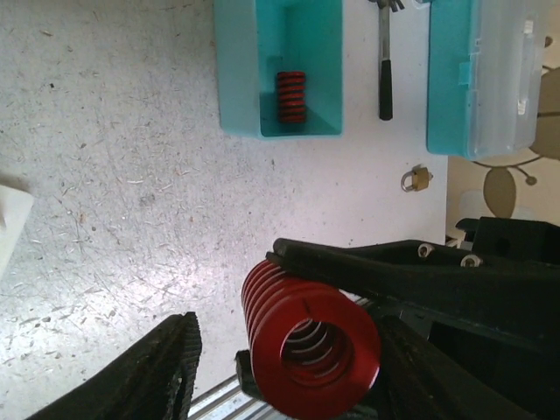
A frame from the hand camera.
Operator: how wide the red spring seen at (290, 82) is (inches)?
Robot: The breadth of the red spring seen at (290, 82) is about 1.1 inches.
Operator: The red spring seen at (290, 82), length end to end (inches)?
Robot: The overall length of the red spring seen at (290, 82) works out to 2.0 inches.
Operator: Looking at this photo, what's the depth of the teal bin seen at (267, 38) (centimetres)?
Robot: The teal bin seen at (267, 38) has a depth from the camera of 35.3 centimetres.
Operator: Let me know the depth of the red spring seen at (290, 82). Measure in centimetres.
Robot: The distance between the lens and the red spring seen at (290, 82) is 35.2 centimetres.
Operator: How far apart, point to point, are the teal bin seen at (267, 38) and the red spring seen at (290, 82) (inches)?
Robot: The 3D distance between the teal bin seen at (267, 38) and the red spring seen at (290, 82) comes to 2.1 inches.
